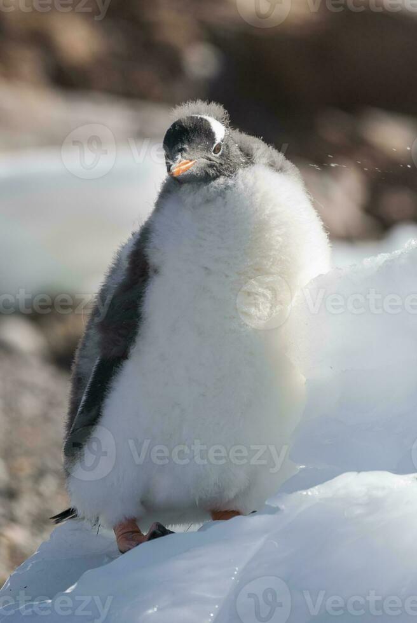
Operator: What depth does the camera see the surface at (255, 196) at? Give it in metres. No need to be exact.
Robot: 1.5 metres
Operator: The gentoo penguin at (194, 339) — depth? Give it in metres. No need to be exact.
Robot: 1.5 metres
Operator: What's the range from the camera to the surface at (179, 150)? Give it in metres. No need to be exact.
Robot: 1.5 metres
